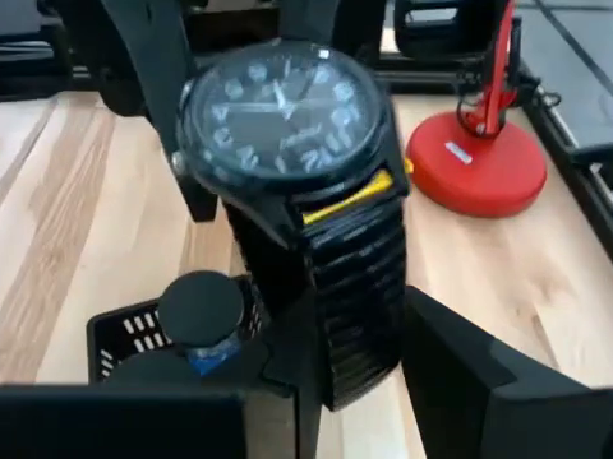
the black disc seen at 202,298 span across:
4.5 centimetres.
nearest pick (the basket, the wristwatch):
The wristwatch.
